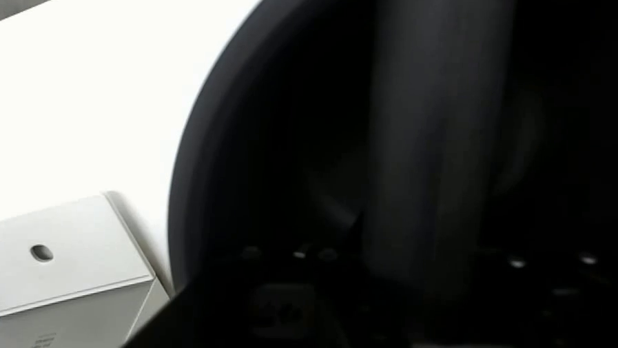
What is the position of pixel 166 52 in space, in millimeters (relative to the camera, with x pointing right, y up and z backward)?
(-108, 91, -380)

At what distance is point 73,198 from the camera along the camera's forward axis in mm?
446

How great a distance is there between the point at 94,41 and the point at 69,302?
0.258m

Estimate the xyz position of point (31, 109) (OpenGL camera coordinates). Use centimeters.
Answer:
(-22.7, 5.2, -40.8)

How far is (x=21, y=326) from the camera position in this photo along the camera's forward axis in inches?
18.68

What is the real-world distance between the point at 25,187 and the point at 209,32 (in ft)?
0.740

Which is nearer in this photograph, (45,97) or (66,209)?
(45,97)

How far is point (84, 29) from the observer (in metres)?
0.375

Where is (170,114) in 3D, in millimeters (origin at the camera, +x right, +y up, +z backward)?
(-111, 48, -403)

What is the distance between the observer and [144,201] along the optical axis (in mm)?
444

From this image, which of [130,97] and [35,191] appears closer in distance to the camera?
[130,97]

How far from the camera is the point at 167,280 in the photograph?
1.585 feet

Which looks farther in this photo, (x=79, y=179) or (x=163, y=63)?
(x=79, y=179)

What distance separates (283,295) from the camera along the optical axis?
0.375 ft

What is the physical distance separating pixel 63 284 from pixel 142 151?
166mm

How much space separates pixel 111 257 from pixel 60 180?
0.083 m

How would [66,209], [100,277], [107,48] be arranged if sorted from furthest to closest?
[100,277] > [66,209] > [107,48]

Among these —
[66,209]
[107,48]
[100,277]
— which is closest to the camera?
[107,48]

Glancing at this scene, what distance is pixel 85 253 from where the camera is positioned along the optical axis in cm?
45.8

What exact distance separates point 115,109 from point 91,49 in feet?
0.161

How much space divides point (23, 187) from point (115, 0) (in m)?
0.196

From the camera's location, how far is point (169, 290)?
19.20 inches

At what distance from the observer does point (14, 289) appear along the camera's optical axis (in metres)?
0.481
